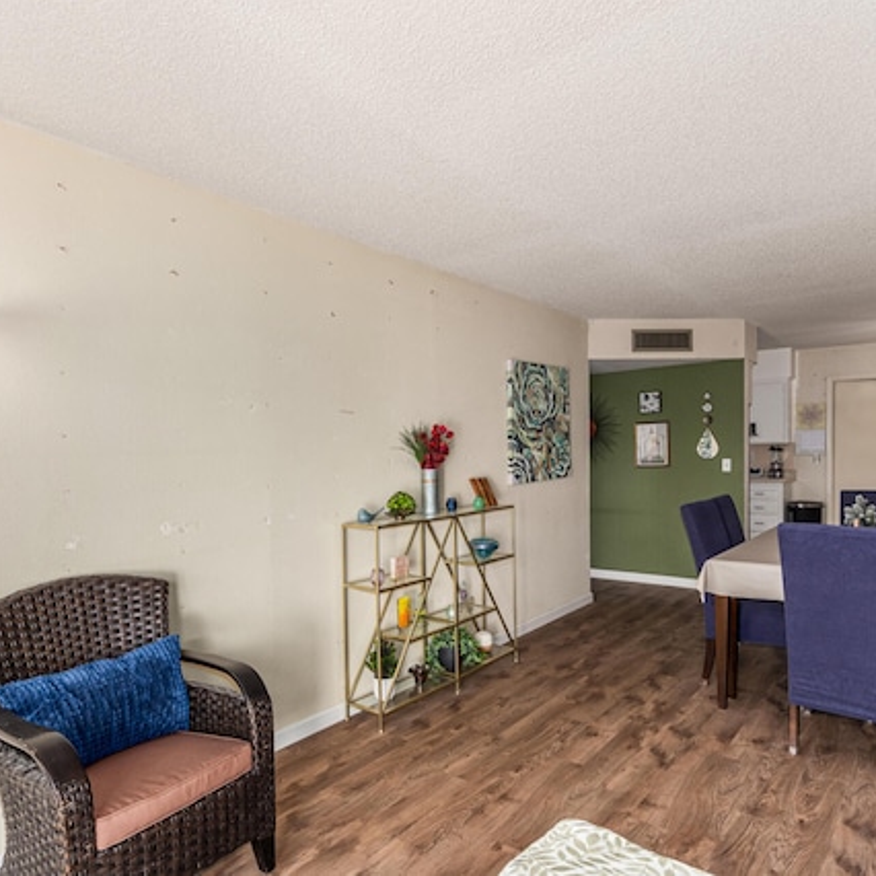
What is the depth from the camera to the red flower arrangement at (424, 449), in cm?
362.9
